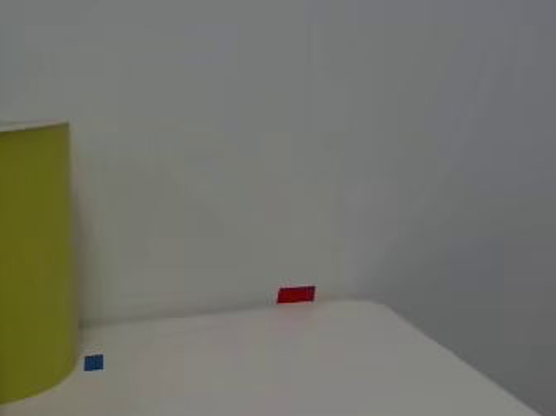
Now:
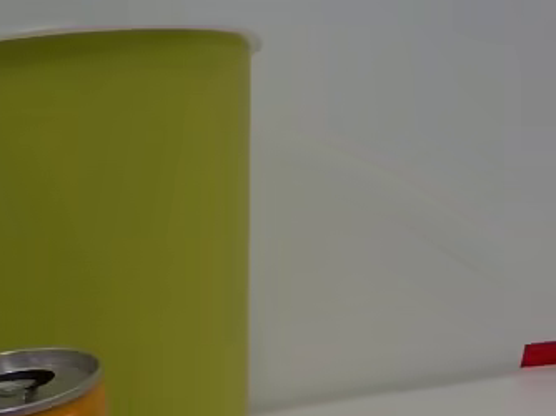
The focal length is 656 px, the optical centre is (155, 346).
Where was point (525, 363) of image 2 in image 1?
[279, 300]
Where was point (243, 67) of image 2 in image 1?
[57, 138]
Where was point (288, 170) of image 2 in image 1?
[120, 173]
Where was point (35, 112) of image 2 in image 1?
out of view
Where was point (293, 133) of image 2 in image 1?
[123, 151]
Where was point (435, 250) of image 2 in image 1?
[216, 226]
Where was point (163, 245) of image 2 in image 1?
[10, 230]
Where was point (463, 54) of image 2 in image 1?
[228, 107]
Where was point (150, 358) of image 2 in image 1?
[5, 285]
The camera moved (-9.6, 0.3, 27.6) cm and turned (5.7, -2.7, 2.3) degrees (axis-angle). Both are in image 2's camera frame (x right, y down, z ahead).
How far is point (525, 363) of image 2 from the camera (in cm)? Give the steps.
Match in image 1: (279, 300)
Lens distortion: small
Without the rotation = (279, 300) rotated by (-5.7, 2.7, -2.3) degrees = (310, 360)
Disparity in x = 310 − 525 = -215 px
Pixels from centre = 310 − 155 = 155 px
Depth = (focal length × move right − pixels from centre × move ahead) ÷ disparity = (656 × (-9.6) − 155 × 27.6) ÷ (-215) = (-6297.6 − 4278) ÷ (-215) = -10575.6 ÷ (-215) = 49.2 cm
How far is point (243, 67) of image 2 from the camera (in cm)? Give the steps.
Match in image 1: (57, 138)
Lens distortion: small
Without the rotation = (57, 138) rotated by (-5.7, 2.7, -2.3) degrees = (84, 212)
Disparity in x = 84 − 243 = -159 px
Pixels from centre = 84 − 155 = -71 px
Depth = (focal length × move right − pixels from centre × move ahead) ÷ disparity = (656 × (-9.6) − (-71) × 27.6) ÷ (-159) = (-6297.6 − (-1959.6)) ÷ (-159) = -4338 ÷ (-159) = 27.3 cm
